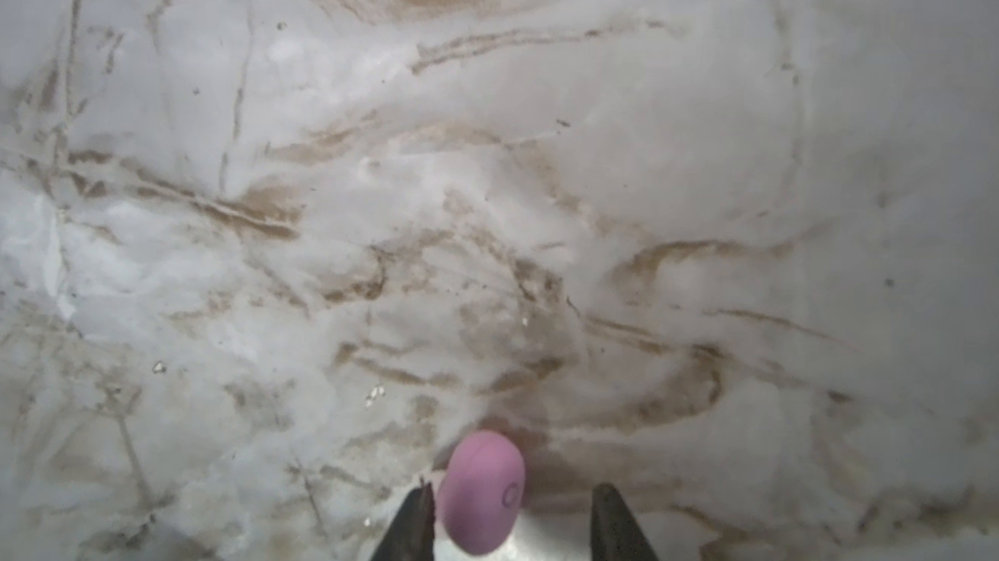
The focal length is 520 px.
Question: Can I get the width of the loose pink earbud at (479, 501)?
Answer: About 1.6 cm

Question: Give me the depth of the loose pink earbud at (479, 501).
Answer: About 9.7 cm

